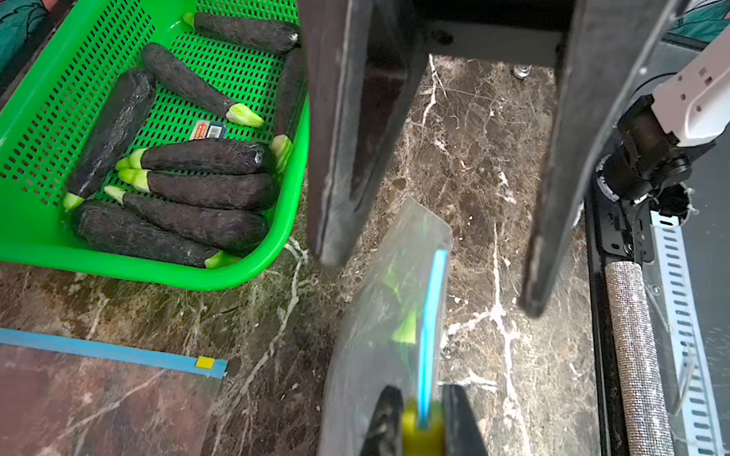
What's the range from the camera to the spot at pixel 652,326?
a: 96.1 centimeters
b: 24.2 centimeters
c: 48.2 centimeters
c
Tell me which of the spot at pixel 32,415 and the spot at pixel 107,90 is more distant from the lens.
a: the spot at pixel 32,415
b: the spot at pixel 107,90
b
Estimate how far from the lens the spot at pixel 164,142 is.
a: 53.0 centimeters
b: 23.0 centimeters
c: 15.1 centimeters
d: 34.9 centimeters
a
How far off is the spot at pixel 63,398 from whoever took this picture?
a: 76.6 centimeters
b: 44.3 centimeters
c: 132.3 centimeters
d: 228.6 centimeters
b
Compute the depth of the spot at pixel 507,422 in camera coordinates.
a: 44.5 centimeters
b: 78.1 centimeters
a
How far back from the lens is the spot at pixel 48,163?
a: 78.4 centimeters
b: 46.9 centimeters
b
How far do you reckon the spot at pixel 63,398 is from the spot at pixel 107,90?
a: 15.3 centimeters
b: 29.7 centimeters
b
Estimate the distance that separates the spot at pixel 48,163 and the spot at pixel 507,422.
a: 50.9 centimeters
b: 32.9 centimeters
a
